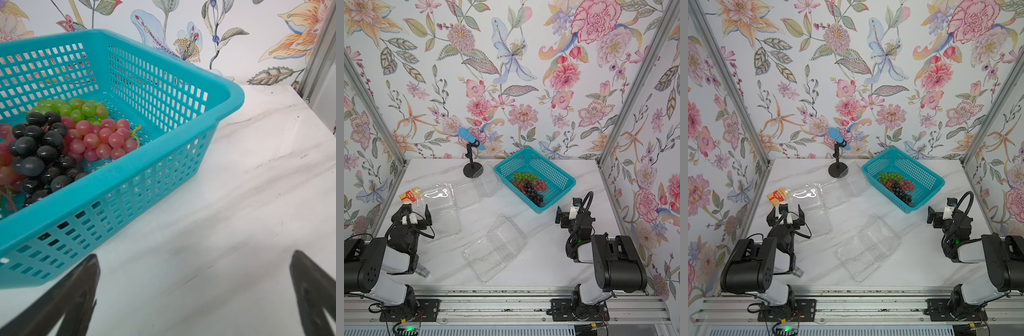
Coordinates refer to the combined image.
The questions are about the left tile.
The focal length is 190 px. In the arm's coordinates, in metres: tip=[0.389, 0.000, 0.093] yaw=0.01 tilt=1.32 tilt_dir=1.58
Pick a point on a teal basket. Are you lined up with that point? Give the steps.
Teal basket: pixel (231, 96)
Where the gripper would land if it went straight down: (191, 313)
Gap right in the picture ≈ 0.035 m
Gap up in the picture ≈ 0.135 m
Picture right, in the arm's axes = (cos(yaw), sin(yaw)) = (cos(0.01), sin(0.01)) = (1.000, 0.010)
Picture up, in the arm's axes = (-sin(yaw), cos(yaw)) = (-0.010, 1.000)
Move = gap right × picture right + gap up × picture up = 0.035 × (1.000, 0.010) + 0.135 × (-0.010, 1.000) = (0.034, 0.135) m
New position = tip + move = (0.389, 0.000) + (0.034, 0.135) = (0.423, 0.135) m
Length of the move = √(0.034² + 0.135²) = 0.139 m
Lined up (within 0.02 m)? 0.139 ≥ 0.02, so no
